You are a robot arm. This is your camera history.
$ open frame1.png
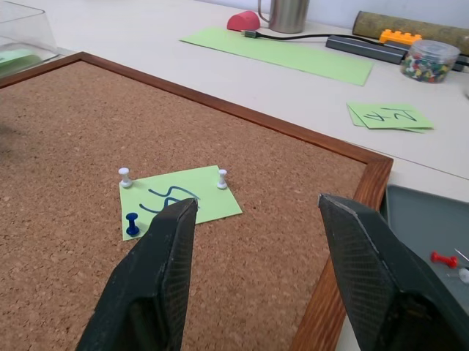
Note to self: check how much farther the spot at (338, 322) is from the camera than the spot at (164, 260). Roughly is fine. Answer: Looks like 7 centimetres.
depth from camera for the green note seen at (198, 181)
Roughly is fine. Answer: The green note seen at (198, 181) sits about 21 centimetres away.
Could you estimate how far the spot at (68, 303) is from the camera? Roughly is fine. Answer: The depth is 14 centimetres.
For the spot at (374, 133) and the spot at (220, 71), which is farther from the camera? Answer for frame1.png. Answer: It would be the spot at (220, 71).
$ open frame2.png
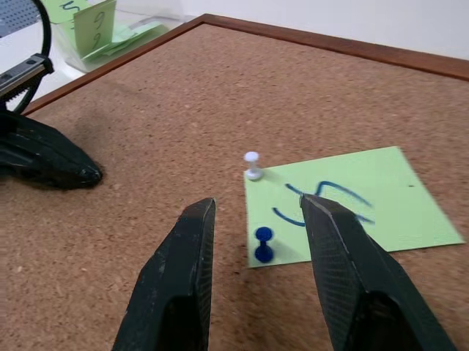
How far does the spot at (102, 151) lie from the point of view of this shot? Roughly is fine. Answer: The camera is 19 centimetres from the spot at (102, 151).
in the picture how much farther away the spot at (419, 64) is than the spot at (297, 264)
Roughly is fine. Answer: 7 centimetres, approximately.
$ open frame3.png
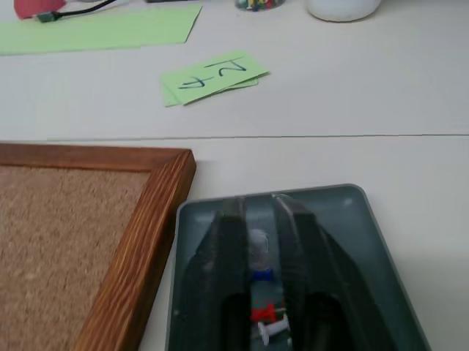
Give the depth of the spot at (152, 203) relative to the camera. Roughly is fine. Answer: About 15 centimetres.
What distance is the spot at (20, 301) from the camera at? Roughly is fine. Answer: About 12 centimetres from the camera.
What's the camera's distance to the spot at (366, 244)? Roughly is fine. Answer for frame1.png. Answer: Close to 7 centimetres.
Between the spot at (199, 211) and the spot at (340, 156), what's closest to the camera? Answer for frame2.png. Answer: Closer: the spot at (199, 211)
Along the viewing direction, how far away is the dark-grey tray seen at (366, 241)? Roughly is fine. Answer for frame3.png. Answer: That's 13 centimetres.
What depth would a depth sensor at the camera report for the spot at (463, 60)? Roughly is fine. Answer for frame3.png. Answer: It's roughly 22 centimetres from the lens.
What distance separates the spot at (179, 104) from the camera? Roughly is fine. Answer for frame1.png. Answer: 29 centimetres.
